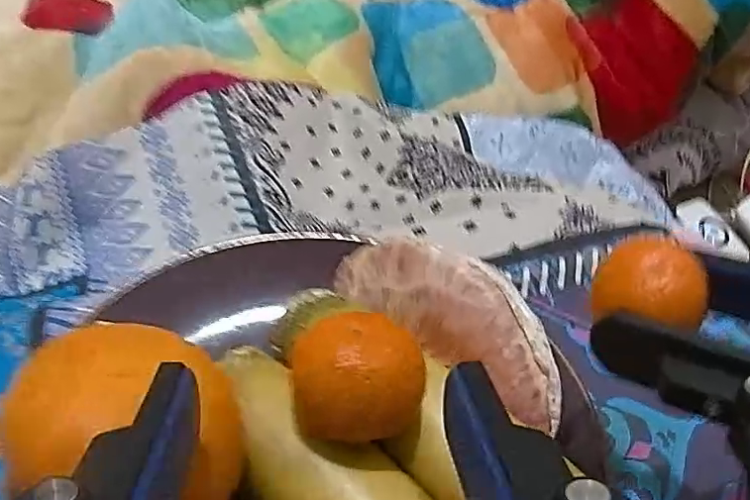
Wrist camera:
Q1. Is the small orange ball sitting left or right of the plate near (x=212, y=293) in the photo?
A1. Right.

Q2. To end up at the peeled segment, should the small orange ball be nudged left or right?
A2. Left.

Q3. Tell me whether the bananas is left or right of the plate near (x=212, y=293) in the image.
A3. Right.

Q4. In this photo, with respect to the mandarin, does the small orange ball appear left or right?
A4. Right.

